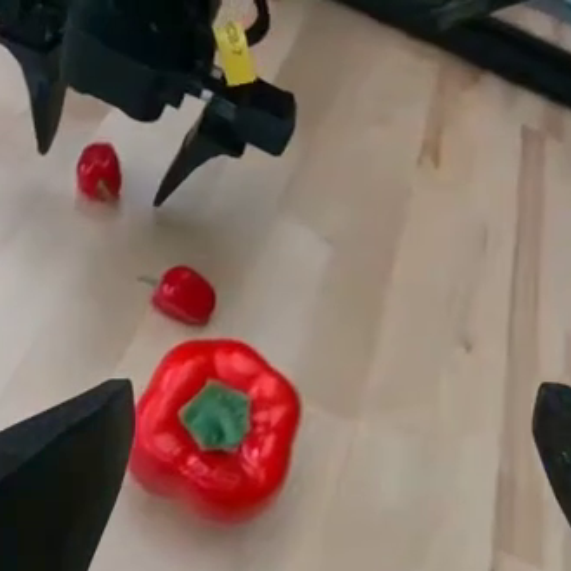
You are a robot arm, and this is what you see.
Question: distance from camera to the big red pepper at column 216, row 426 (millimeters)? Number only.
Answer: 229

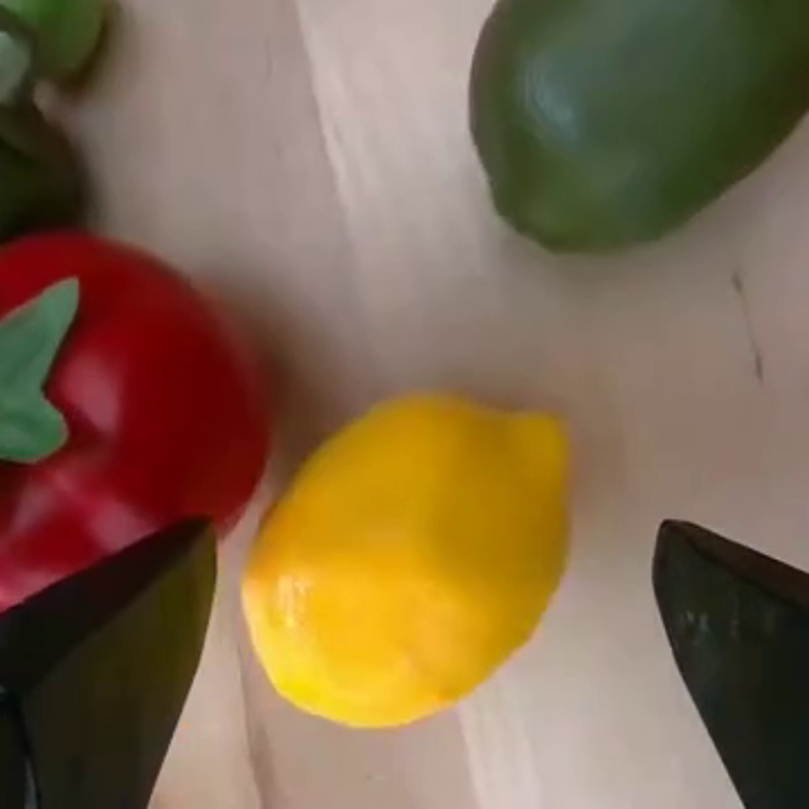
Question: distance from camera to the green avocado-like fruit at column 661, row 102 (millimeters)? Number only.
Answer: 102

